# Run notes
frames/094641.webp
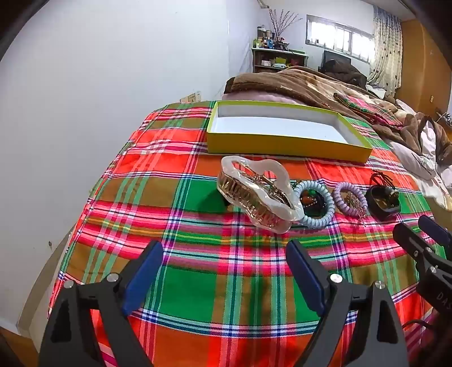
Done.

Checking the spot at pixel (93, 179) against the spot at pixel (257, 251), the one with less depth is the spot at pixel (257, 251).
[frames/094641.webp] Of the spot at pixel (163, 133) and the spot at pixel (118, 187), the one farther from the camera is the spot at pixel (163, 133).
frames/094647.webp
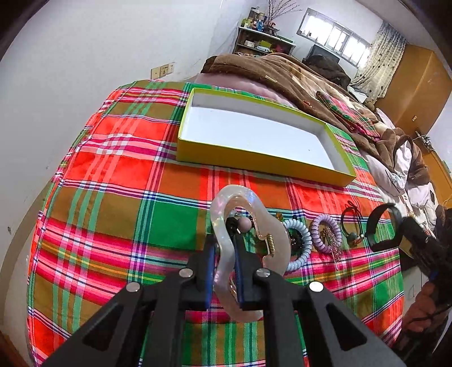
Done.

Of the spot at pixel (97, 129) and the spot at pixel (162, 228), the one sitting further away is the spot at pixel (97, 129).
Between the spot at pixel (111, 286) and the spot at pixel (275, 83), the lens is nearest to the spot at pixel (111, 286).
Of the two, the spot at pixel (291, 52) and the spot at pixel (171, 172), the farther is the spot at pixel (291, 52).
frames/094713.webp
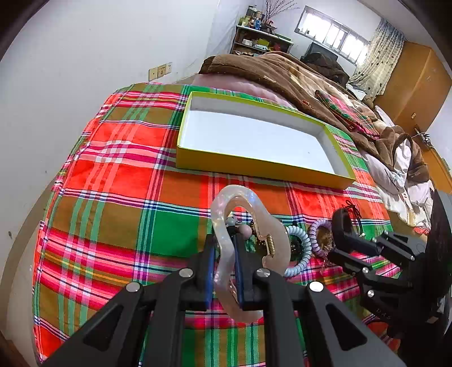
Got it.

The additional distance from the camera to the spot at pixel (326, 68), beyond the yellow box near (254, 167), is 126.2 cm.
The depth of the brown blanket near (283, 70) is 57.4 cm.
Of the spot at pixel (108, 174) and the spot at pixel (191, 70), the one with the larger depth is the spot at pixel (191, 70).
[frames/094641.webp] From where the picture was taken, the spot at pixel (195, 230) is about 16.4 cm away.
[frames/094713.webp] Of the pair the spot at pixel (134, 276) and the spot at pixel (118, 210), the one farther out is the spot at pixel (118, 210).
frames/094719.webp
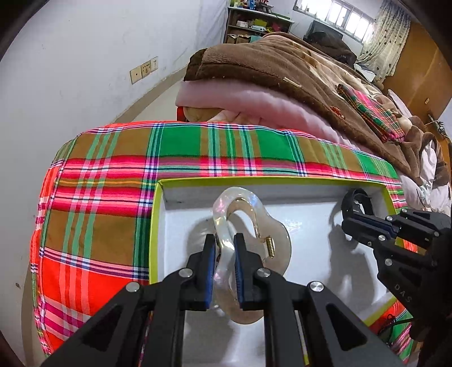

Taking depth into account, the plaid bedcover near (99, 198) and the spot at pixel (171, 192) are 7.9 cm apart.
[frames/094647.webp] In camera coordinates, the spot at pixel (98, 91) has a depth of 59.2 cm.
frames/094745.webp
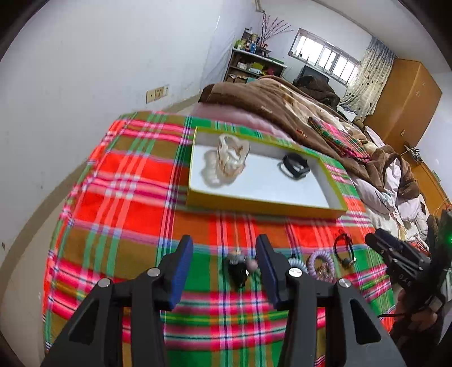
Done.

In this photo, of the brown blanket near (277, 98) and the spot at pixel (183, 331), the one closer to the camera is the spot at pixel (183, 331).
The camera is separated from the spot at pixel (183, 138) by 30.5 cm.
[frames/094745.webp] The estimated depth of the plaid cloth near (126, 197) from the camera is 19.2 cm.
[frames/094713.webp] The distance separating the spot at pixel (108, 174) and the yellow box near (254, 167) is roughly 17.0 cm.
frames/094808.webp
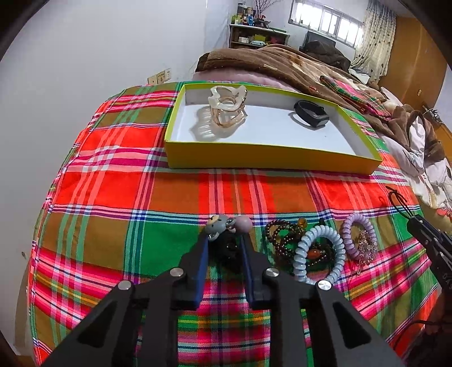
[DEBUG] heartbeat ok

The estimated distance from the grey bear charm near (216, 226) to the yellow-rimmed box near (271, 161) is 8.5 cm.
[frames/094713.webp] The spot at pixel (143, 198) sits 16.6 cm from the camera.
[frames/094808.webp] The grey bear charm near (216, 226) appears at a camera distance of 11.7 cm.
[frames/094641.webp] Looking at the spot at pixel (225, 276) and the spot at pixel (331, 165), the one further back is the spot at pixel (331, 165).
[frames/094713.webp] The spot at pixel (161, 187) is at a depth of 17.8 cm.
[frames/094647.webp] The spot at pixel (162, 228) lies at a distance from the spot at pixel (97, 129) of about 19.0 cm.
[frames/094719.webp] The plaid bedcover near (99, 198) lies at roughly 13.7 cm from the camera.
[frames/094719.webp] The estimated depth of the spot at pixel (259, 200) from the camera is 12.1 cm.
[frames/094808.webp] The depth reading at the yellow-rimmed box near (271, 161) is 16.0 cm.
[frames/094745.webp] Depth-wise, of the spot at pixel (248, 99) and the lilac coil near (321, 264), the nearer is the lilac coil near (321, 264).
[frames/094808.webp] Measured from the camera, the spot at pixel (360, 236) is 13.2 cm away.
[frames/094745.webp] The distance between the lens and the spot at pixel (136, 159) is 23.8 cm.
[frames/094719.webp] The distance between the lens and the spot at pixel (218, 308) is 11.2 cm.
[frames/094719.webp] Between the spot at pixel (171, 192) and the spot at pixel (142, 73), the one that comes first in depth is the spot at pixel (171, 192).
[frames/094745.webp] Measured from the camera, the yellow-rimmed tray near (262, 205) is 21.7 cm away.
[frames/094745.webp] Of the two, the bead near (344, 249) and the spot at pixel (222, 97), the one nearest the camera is the bead near (344, 249).
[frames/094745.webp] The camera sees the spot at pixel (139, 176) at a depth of 21.9 cm.
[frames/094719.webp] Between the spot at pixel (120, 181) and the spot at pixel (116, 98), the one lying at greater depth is the spot at pixel (116, 98).
